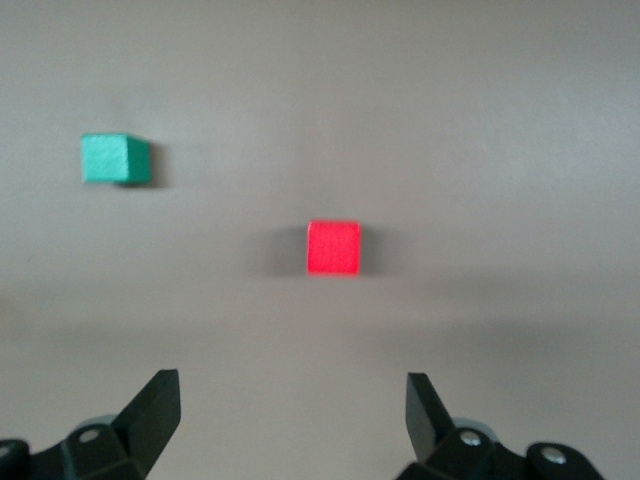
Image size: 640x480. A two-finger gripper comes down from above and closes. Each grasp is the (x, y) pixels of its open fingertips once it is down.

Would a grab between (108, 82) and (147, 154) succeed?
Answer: No

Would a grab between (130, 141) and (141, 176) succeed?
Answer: No

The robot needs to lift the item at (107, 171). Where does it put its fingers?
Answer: [[115, 129], [128, 190]]

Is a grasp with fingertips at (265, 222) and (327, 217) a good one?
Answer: No

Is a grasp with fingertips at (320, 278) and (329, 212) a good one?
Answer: Yes

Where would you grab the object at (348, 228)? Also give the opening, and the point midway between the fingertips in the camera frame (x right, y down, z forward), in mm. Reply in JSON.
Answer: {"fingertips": [[300, 245], [367, 246]], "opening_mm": 74, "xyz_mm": [12, 5, 428]}

